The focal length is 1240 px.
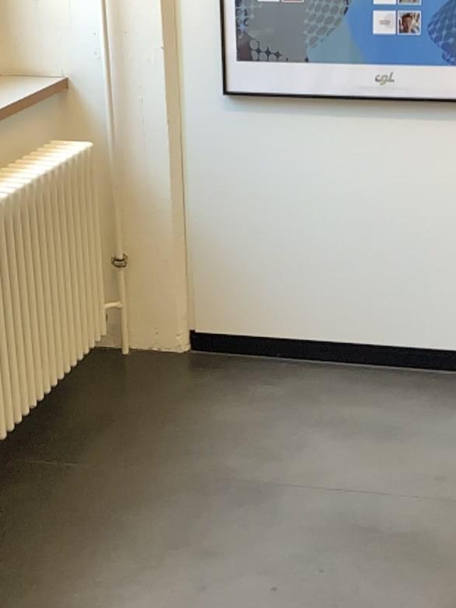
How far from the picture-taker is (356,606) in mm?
2655

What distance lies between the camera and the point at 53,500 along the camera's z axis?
3.10m

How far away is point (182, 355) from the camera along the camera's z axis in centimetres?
392

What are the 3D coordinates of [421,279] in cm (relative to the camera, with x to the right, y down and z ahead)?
(58, -7, 368)

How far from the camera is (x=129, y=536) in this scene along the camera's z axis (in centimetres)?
294

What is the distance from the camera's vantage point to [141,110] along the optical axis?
12.1ft

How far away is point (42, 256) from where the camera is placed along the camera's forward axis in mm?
3342

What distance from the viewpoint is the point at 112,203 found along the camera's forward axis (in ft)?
12.5

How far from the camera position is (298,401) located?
3.60m

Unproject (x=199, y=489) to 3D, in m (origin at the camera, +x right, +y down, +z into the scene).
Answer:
(-0.07, 0.47, 3.14)

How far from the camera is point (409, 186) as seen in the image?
358 centimetres
